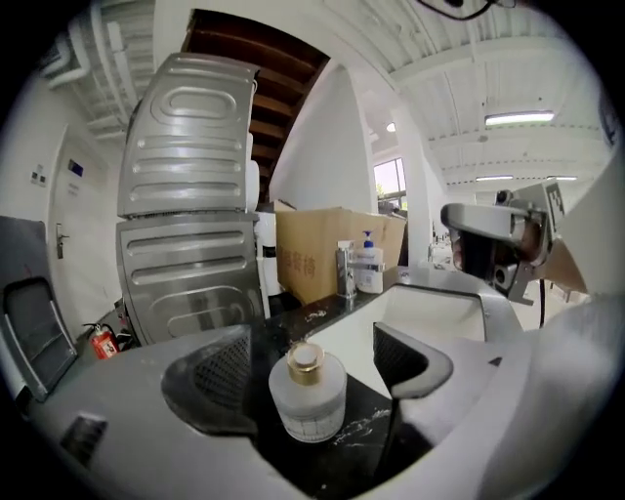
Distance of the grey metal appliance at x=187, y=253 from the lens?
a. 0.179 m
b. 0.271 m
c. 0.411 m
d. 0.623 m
c. 0.411 m
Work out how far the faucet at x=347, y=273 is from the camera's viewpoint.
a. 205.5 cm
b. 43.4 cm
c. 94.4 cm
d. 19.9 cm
b. 43.4 cm
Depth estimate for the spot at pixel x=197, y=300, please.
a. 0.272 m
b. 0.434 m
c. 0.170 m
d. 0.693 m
b. 0.434 m
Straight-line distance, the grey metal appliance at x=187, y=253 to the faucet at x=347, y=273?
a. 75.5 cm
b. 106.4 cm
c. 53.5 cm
c. 53.5 cm
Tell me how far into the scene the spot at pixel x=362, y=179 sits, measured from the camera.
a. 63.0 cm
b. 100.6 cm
b. 100.6 cm
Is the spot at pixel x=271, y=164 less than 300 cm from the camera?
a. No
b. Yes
b. Yes
